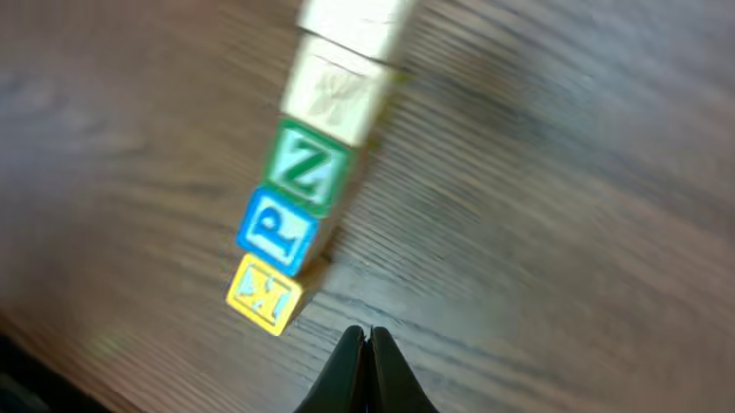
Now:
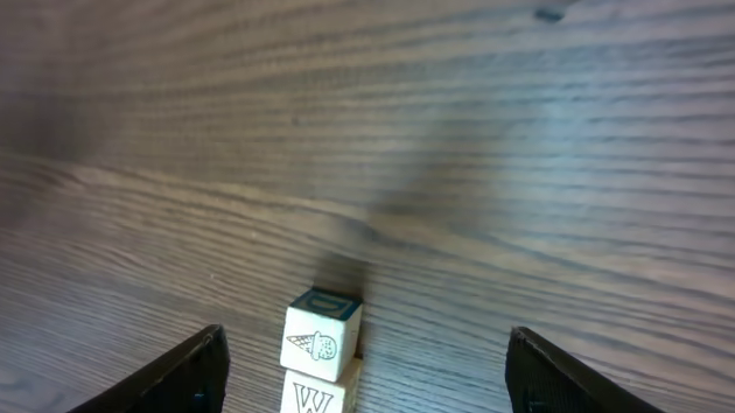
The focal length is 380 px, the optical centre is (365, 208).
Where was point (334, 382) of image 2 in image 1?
[376, 58]
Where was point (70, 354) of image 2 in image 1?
[30, 26]
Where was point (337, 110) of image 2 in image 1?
out of view
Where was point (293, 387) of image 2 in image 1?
[315, 58]
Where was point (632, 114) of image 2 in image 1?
out of view
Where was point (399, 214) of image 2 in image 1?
out of view
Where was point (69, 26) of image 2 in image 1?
out of view
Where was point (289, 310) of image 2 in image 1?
out of view
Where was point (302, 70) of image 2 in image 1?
out of view
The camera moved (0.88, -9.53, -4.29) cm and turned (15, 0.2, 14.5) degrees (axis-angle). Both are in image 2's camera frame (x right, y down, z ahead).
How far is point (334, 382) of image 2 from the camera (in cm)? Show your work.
Same point in image 1: (376, 58)
Lens distortion: small
Corrected for the turn = (376, 58) rotated by (-15, -0.2, -14.5) degrees = (351, 165)
Disparity in y = 165 - 382 = -217 px
Pixels from centre = 165 - 208 = -43 px
Depth = (focal length · move down - pixels from centre · move ahead) / disparity = (380 · (-9.53) - (-43) · (-4.29)) / (-217) = (-3621.4 - 184.47) / (-217) = -3805.87 / (-217) = 17.5 cm
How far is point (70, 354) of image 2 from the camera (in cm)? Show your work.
Same point in image 1: (30, 26)
Lens distortion: small
Corrected for the turn = (30, 26) rotated by (-15, -0.2, -14.5) degrees = (26, 218)
Disparity in y = 218 - 354 = -136 px
Pixels from centre = 218 - 208 = 10 px
Depth = (focal length · move down - pixels from centre · move ahead) / disparity = (380 · (-9.53) - 10 · (-4.29)) / (-136) = (-3621.4 - (-42.9)) / (-136) = -3578.5 / (-136) = 26.3 cm
